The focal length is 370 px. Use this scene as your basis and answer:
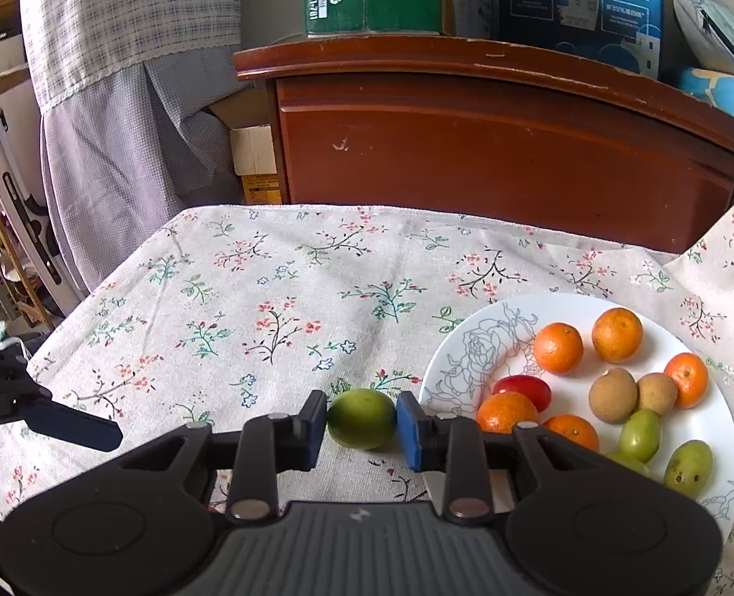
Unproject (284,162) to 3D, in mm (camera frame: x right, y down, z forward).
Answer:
(-80, -134, 344)

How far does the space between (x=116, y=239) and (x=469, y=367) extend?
559 millimetres

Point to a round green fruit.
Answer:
(362, 419)

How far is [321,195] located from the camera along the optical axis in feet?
1.137

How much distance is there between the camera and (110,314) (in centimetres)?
25.4

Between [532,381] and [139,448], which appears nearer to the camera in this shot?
[139,448]

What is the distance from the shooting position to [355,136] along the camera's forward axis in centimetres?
29.9

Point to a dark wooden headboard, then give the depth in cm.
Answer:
[489,142], 26.8 cm

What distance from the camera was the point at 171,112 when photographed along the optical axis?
40.8 centimetres

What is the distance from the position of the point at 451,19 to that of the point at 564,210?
0.184 metres

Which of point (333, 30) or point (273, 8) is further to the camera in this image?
point (273, 8)

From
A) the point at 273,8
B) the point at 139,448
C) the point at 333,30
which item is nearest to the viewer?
the point at 139,448

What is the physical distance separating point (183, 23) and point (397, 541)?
59.6 cm

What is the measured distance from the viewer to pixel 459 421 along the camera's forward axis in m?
0.098

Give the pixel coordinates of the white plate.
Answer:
[469,347]

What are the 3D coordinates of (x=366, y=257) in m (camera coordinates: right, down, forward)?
(-0.001, -0.032, 0.293)

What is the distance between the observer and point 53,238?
1.832ft

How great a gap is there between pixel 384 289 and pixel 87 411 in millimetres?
223

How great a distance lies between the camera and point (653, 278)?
245 millimetres

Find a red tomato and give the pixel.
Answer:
(523, 390)

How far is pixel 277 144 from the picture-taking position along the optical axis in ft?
1.089
